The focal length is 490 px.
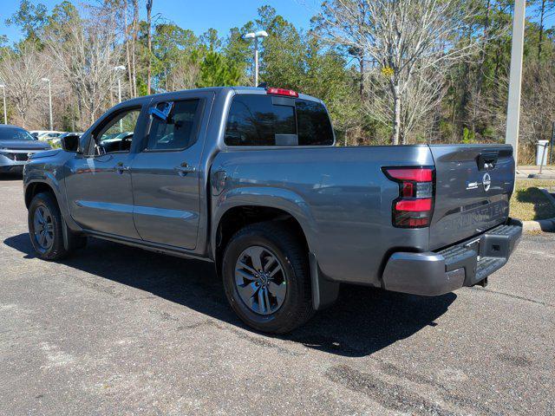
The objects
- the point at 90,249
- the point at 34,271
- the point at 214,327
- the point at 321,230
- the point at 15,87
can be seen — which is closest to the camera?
the point at 321,230

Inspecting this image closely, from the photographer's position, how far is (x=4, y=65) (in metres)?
49.1

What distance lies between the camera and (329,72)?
29.1m

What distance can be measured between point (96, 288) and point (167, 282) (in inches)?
28.0

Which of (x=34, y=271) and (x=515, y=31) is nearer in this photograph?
(x=34, y=271)

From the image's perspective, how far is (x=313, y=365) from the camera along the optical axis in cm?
329

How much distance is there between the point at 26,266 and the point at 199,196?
9.89ft

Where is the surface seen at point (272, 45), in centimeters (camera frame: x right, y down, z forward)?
(-29, -994, 2975)

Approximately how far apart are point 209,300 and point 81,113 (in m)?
43.2

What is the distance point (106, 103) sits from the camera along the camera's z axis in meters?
43.2

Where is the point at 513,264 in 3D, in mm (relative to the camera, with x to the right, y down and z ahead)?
(2810, 676, 5789)

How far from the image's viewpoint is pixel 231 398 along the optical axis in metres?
2.89

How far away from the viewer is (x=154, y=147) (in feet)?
15.0

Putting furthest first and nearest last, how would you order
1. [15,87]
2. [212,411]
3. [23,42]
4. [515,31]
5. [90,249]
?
[23,42]
[15,87]
[515,31]
[90,249]
[212,411]

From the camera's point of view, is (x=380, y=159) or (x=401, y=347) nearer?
(x=380, y=159)

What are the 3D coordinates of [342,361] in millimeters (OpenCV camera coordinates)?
(451, 1060, 3352)

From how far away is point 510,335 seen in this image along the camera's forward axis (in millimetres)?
3748

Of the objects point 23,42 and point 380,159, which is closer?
point 380,159

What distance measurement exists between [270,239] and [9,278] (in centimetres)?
341

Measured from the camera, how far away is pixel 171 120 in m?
4.50

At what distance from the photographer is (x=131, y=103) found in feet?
16.2

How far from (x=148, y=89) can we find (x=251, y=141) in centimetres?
2864

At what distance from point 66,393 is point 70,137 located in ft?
10.5
